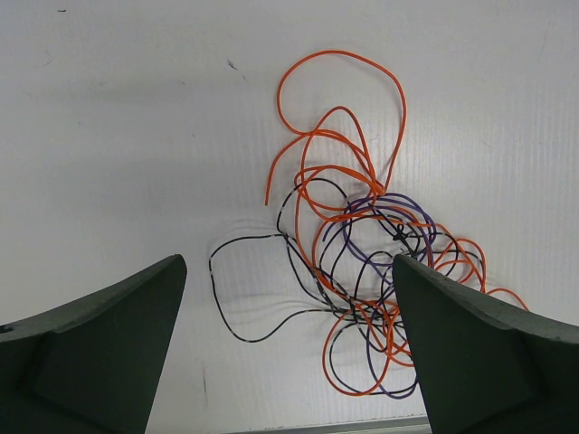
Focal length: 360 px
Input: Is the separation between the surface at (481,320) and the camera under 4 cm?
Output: No
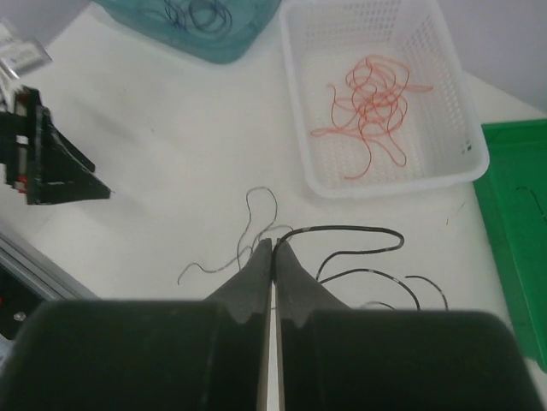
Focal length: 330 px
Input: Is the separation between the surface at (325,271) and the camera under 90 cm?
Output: Yes
